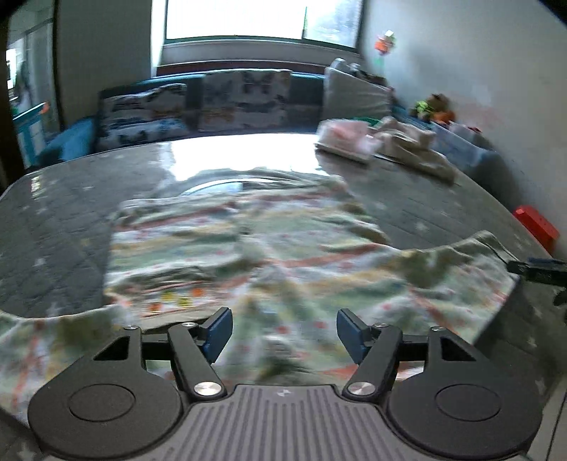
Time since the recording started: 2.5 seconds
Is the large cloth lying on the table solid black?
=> No, it's pale with coloured stripes.
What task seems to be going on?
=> Spreading out or folding a striped cloth.
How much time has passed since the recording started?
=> 2.5 seconds have passed since the recording started.
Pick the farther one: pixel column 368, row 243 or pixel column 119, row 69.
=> pixel column 119, row 69
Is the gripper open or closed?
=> The gripper jaws at the bottom of the view are open.
